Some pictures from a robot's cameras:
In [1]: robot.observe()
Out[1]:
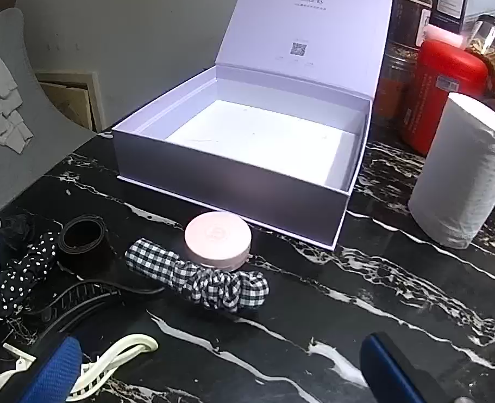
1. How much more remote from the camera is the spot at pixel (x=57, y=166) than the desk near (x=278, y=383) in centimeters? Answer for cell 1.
16.3 centimeters
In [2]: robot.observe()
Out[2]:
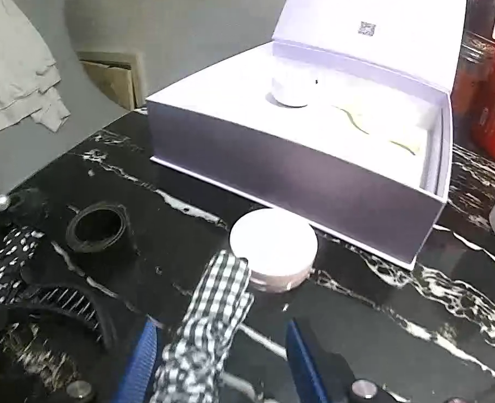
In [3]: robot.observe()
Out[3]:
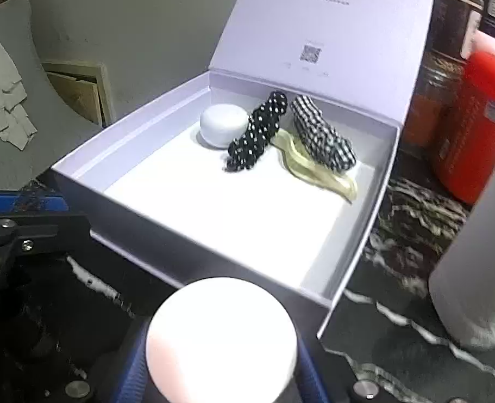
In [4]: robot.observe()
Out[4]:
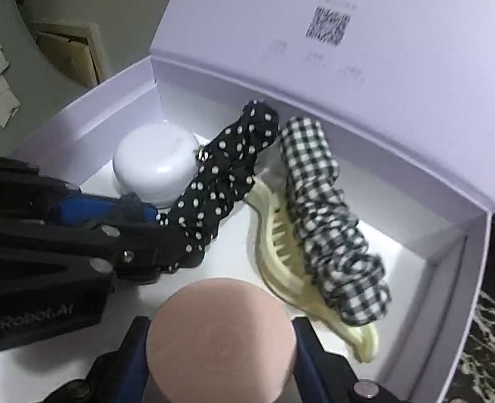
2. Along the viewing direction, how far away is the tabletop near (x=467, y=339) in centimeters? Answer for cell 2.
16.0 centimeters
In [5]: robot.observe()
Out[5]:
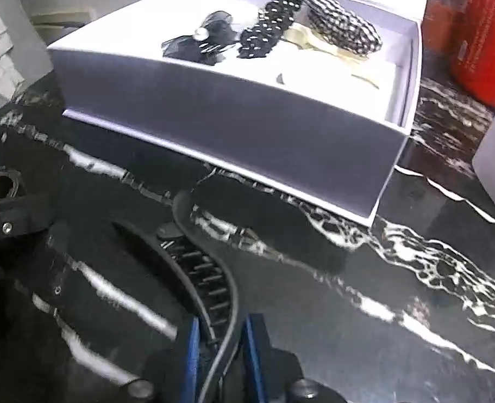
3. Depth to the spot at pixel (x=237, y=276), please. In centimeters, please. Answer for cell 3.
17.8 centimeters
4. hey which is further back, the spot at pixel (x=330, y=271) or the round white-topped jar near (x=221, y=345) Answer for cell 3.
the spot at pixel (x=330, y=271)
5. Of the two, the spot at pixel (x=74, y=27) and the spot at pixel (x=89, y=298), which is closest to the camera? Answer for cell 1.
the spot at pixel (x=89, y=298)
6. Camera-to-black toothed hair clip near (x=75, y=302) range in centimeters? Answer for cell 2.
15.2 centimeters
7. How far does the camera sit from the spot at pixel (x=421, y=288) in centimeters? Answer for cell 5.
14.1 centimeters
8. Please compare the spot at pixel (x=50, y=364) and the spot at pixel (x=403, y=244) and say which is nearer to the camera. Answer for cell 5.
the spot at pixel (x=50, y=364)
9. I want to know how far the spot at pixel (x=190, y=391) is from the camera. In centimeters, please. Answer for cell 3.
8.4 centimeters
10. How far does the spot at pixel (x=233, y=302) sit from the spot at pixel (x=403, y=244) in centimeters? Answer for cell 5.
9.4 centimeters
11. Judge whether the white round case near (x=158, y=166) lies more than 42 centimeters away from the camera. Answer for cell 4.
no
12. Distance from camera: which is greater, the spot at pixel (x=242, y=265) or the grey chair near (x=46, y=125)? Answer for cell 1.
the grey chair near (x=46, y=125)
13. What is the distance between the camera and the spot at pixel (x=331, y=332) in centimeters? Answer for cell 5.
12.6 centimeters
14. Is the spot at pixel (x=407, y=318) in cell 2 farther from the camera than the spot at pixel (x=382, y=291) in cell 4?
yes
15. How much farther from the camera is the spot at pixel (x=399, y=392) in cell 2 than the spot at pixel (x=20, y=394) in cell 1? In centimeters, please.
7.8 centimeters
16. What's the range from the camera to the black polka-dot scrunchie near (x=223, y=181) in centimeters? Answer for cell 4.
16.4 centimeters
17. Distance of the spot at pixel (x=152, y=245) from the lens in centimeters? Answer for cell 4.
13.0 centimeters
